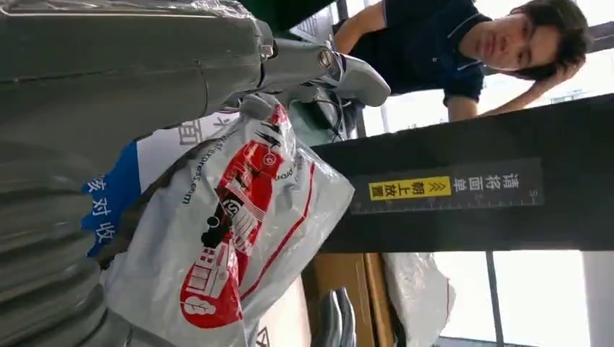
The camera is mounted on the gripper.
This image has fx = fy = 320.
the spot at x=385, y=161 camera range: 37.9 cm
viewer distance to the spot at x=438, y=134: 34.8 cm
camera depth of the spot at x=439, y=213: 35.7 cm
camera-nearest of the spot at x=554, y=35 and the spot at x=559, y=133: The spot at x=559, y=133
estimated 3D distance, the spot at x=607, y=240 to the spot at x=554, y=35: 79.0 cm
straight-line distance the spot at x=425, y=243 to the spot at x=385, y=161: 10.7 cm
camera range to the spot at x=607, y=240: 29.2 cm
